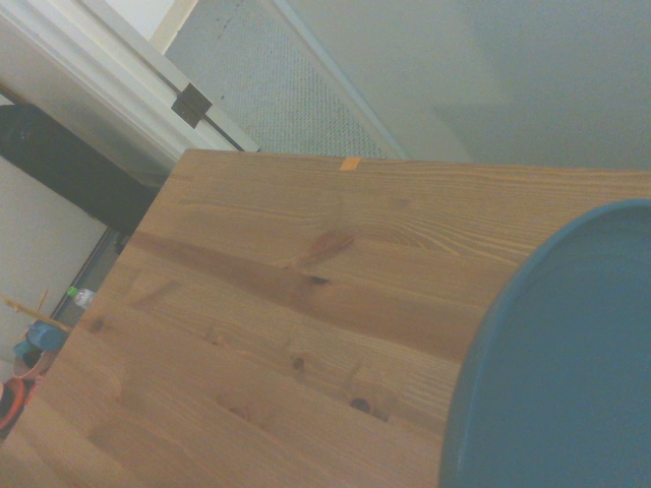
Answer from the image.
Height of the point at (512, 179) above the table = 0.0 cm.
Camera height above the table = 37.6 cm.
